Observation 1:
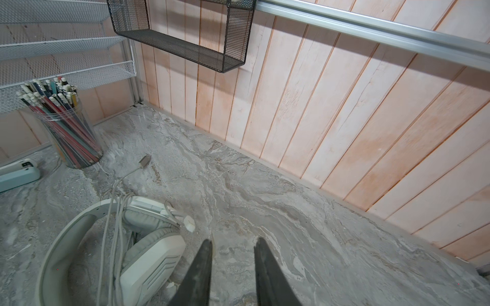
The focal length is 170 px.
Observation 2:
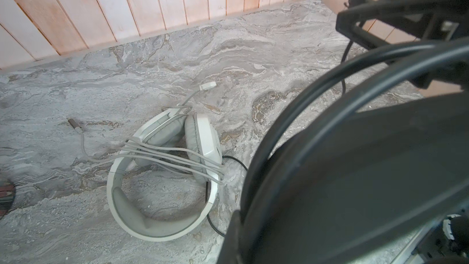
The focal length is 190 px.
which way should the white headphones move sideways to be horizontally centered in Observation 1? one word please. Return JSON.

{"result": "right"}

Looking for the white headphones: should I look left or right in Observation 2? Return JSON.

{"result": "left"}

